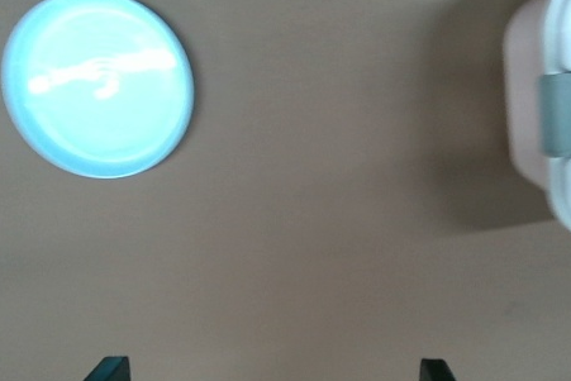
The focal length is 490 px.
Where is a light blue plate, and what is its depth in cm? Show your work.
Position in the image: (96, 74)
Edge pixels: (3, 84), (193, 84)
Span in the image = 193 - 3 = 190 px
Real span ≈ 18.9 cm
Distance from the camera = focal length × real span / span in the image = 490 × 18.9 / 190 = 48.7 cm
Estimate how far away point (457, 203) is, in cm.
55.5
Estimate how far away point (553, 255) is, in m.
0.576
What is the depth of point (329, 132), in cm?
52.9
